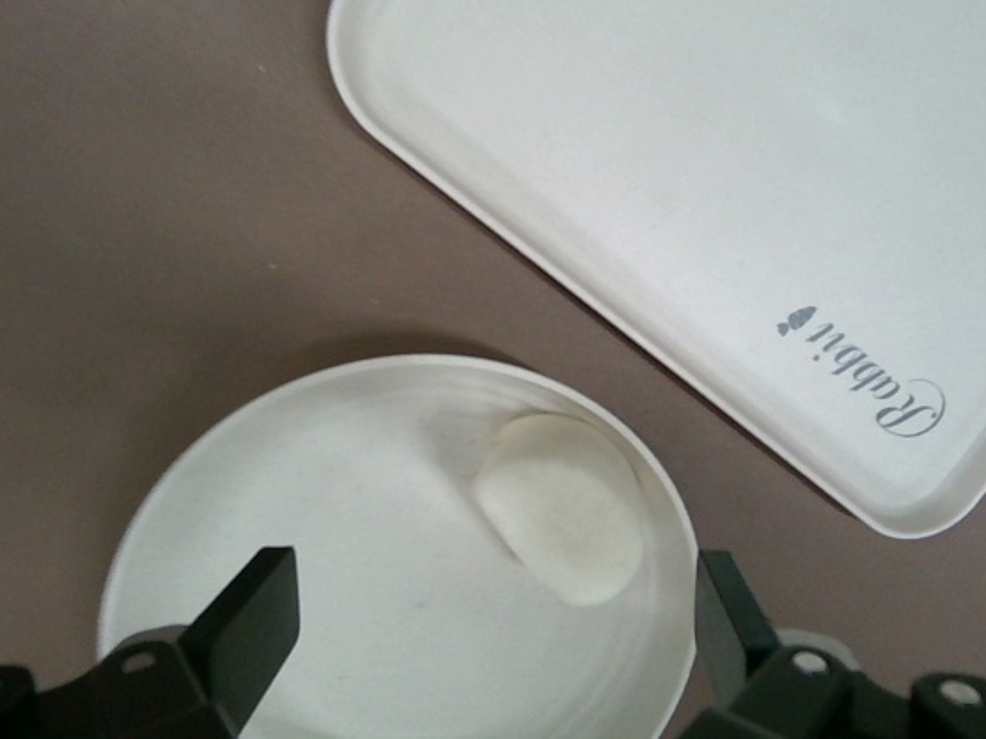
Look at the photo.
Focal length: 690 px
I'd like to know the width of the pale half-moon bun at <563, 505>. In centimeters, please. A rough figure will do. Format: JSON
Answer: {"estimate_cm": 6}
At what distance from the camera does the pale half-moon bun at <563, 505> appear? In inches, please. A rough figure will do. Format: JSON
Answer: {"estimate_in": 9}
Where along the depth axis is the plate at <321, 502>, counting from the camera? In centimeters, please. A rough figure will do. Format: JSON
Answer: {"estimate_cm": 23}
